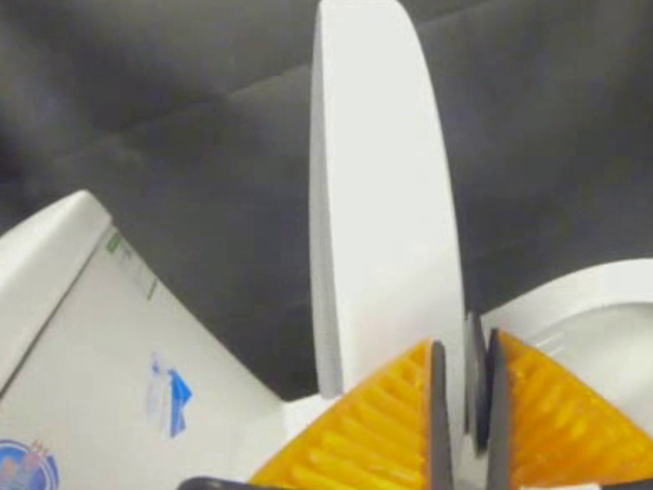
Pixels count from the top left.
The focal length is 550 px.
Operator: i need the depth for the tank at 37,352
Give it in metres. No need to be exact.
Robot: The tank at 37,352 sits about 0.29 metres away.
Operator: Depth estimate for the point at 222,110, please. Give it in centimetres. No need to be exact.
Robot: I'd say 69 centimetres.
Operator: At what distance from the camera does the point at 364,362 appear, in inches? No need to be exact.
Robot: Looks like 6 inches.
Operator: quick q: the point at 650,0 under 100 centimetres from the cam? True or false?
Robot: true
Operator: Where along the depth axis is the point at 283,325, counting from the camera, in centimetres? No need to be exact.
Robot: Its depth is about 86 centimetres.
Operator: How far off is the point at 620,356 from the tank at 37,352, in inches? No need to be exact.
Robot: About 19 inches.
